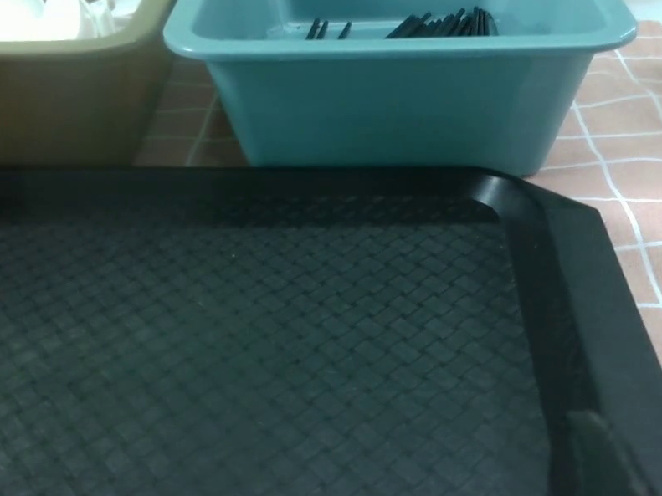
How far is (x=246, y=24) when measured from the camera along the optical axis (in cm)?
51.0

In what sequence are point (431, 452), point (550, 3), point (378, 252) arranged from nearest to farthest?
point (431, 452) → point (378, 252) → point (550, 3)

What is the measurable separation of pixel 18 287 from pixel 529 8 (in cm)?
37.5

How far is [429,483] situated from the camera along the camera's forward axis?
26.6 cm

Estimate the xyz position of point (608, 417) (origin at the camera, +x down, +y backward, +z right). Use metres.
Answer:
(0.058, -0.252, 0.094)

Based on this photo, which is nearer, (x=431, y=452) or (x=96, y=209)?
(x=431, y=452)

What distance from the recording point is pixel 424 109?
0.383 m

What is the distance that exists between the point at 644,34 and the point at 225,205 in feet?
1.138

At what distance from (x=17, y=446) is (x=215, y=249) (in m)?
0.130

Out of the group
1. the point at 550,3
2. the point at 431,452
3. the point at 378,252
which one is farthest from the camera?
the point at 550,3

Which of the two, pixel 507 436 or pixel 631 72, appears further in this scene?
pixel 631 72

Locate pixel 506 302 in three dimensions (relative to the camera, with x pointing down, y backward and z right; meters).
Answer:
(0.025, -0.340, 0.080)

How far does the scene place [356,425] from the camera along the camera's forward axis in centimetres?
28.8

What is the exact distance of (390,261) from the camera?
14.44 inches

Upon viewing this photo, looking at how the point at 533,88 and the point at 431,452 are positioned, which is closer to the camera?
the point at 431,452

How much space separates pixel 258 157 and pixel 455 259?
12.7 centimetres

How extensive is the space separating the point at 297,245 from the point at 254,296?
4.1 centimetres

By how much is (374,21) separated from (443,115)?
9.85 inches

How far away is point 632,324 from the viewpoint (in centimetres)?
29.0

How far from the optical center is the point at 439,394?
0.979 ft

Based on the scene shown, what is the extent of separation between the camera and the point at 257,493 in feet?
0.877

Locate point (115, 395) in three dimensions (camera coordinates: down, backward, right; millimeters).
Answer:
(59, -308, -86)

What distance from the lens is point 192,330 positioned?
0.336 meters
